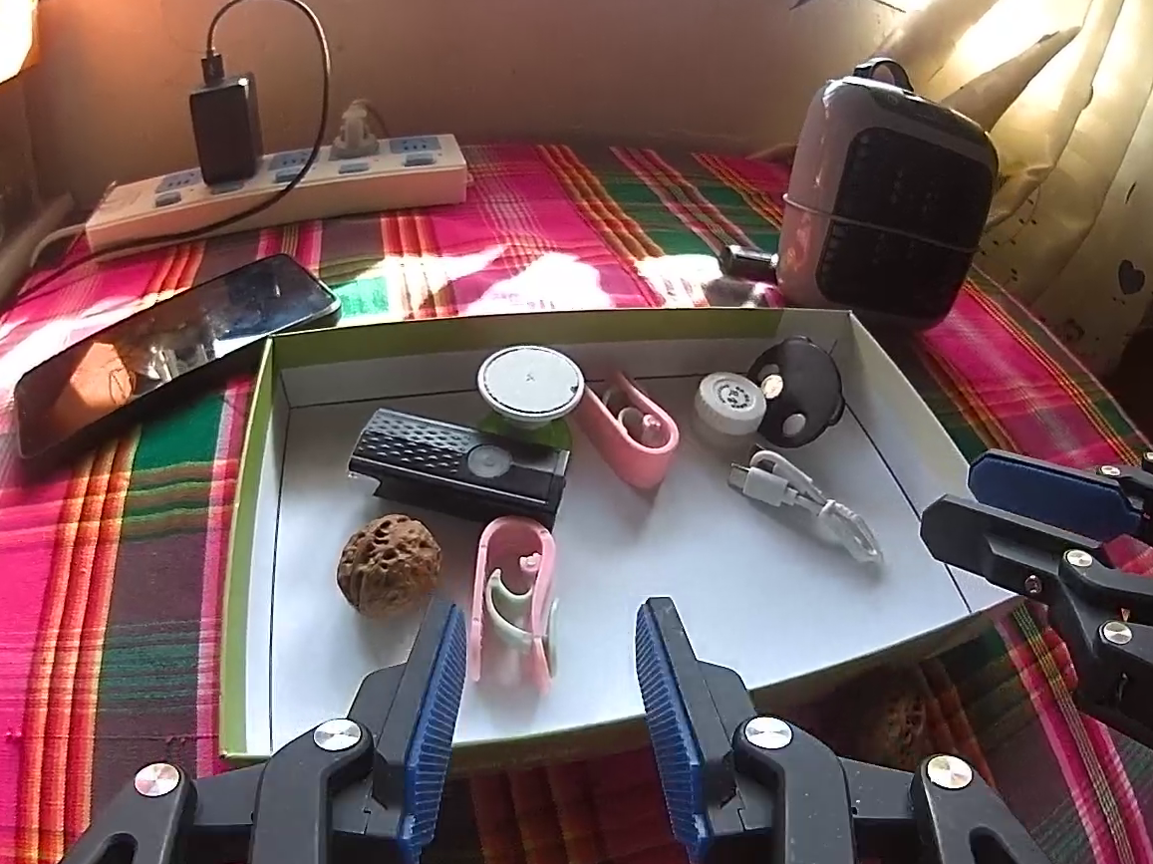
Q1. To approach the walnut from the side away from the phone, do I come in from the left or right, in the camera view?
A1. right

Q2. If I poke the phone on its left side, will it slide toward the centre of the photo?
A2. yes

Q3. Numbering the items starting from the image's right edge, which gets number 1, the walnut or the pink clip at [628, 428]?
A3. the pink clip

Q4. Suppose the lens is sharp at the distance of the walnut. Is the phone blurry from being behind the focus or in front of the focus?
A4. behind the focus

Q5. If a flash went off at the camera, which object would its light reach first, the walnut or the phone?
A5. the walnut

